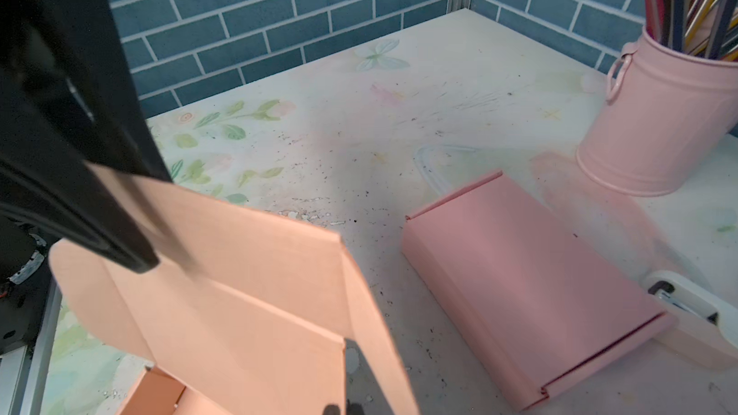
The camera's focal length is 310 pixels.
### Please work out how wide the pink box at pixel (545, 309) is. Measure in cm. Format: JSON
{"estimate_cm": 11.0}

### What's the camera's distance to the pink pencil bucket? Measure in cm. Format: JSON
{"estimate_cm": 23.8}

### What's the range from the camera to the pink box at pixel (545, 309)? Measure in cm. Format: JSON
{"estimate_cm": 20.7}

